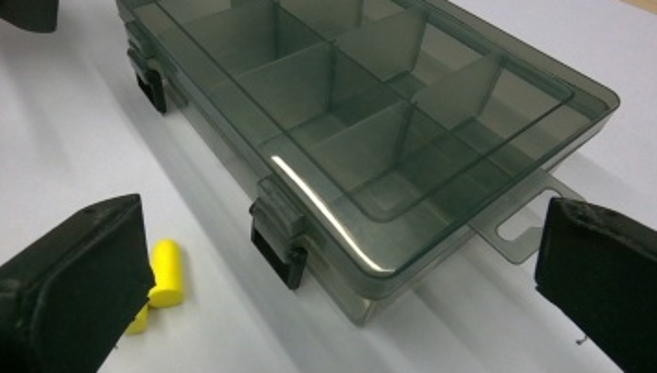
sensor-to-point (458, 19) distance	19.9 cm.
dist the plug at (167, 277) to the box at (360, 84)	11.3 cm.
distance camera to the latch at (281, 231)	13.0 cm.
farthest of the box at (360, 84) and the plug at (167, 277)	The box.
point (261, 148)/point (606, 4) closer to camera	Point (261, 148).
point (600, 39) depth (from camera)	27.7 cm.
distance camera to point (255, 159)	13.6 cm.
